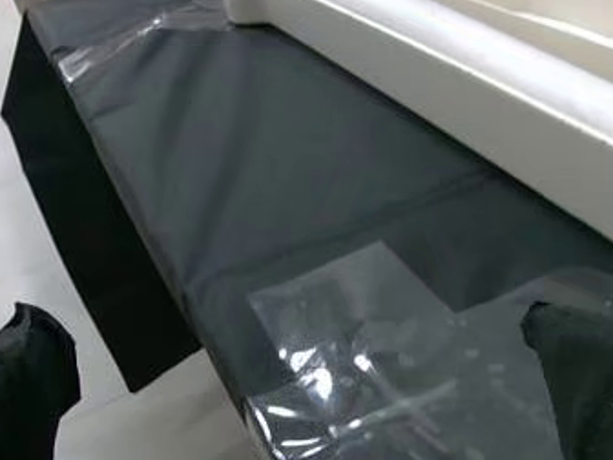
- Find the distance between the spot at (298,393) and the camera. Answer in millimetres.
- 216 mm.
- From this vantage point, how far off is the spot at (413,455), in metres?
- 0.190 m or so.
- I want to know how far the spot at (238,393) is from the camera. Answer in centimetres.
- That's 22.3 cm.
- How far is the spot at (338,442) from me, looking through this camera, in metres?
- 0.197 m, roughly.
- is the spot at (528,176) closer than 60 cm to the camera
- Yes.
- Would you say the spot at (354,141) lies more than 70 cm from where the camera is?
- No.
